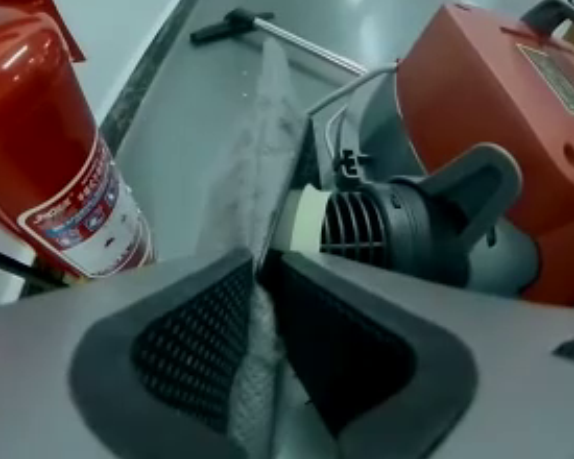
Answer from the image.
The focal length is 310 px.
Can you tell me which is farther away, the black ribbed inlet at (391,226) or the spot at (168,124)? the spot at (168,124)
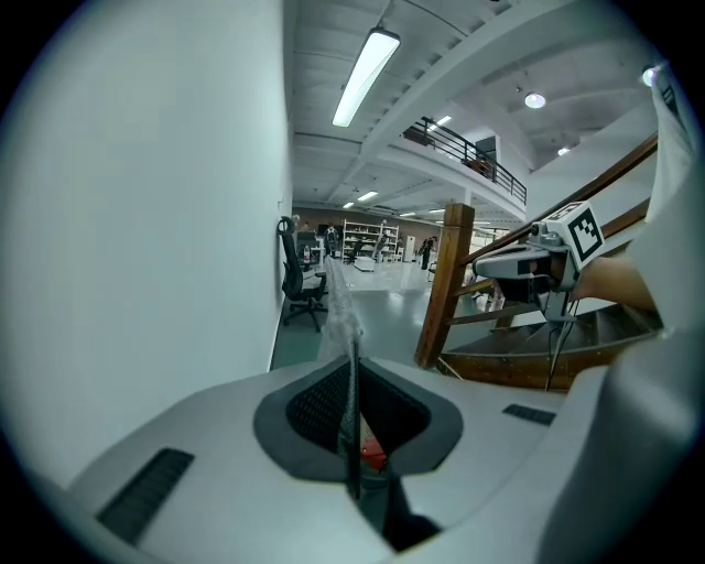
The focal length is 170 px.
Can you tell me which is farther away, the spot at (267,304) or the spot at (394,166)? the spot at (394,166)
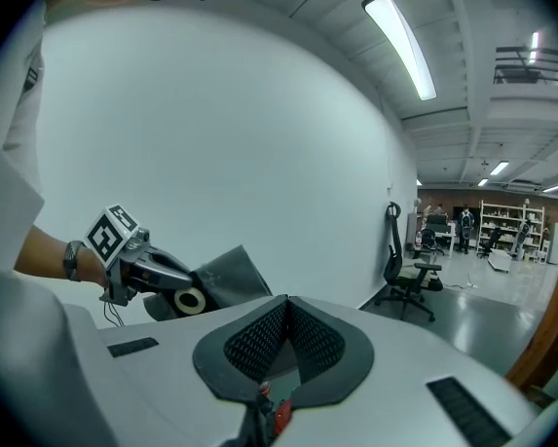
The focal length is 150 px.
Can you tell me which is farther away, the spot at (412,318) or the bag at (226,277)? the spot at (412,318)
